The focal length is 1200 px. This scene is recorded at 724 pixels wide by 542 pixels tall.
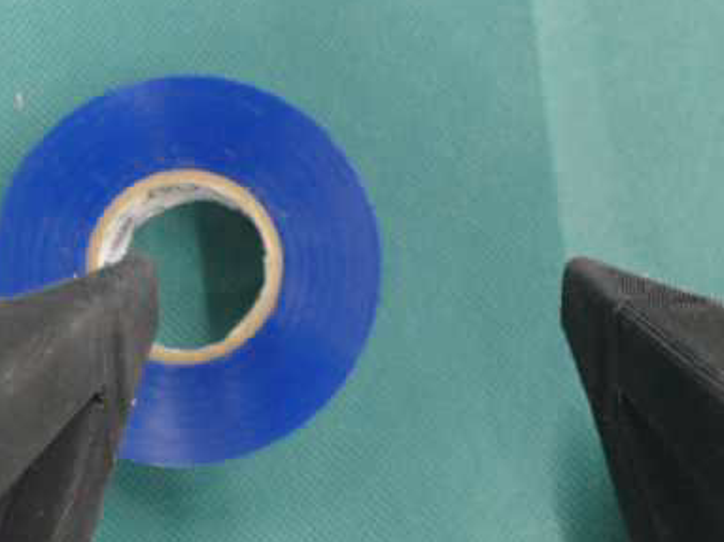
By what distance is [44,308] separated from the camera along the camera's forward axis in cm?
13.4

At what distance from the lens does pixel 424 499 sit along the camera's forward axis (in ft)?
0.791

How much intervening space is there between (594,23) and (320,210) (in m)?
0.074

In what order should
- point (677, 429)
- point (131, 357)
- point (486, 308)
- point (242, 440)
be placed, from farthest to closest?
1. point (486, 308)
2. point (242, 440)
3. point (131, 357)
4. point (677, 429)

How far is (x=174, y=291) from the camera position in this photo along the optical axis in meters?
0.244

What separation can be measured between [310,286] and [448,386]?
0.038 m

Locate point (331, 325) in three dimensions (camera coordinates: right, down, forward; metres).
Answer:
(-0.006, 0.010, 0.227)

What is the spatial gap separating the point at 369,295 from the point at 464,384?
1.22 inches

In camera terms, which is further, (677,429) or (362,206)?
(362,206)

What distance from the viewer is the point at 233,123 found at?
23.1 cm

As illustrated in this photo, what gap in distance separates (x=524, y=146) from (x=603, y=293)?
0.108 meters

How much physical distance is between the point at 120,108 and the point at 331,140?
4.1 cm

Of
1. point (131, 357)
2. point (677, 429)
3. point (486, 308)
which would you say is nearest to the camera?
point (677, 429)

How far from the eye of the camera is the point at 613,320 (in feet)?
0.468

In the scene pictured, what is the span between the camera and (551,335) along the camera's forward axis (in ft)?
0.806

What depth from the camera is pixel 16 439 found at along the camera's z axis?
0.113 m

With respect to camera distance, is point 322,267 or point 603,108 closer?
point 322,267

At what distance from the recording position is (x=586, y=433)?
243 millimetres

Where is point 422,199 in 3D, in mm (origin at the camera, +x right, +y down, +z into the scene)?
(12, -15, 248)

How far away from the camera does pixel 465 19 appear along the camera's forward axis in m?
0.253

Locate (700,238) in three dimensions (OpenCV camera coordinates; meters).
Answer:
(0.069, -0.007, 0.248)

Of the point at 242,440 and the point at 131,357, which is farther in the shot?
the point at 242,440

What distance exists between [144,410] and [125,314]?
7.9 centimetres
